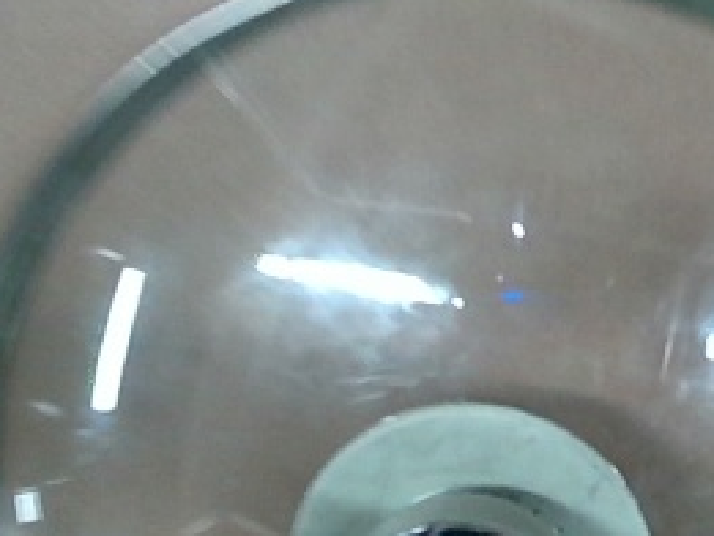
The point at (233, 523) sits 24.9 cm from the camera.
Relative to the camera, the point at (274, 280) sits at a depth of 23.6 cm.
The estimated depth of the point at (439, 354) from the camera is 23.2 cm.
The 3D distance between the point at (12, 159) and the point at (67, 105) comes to 1.7 cm.
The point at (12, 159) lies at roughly 24.4 cm from the camera.
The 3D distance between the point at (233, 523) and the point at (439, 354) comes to 6.2 cm.
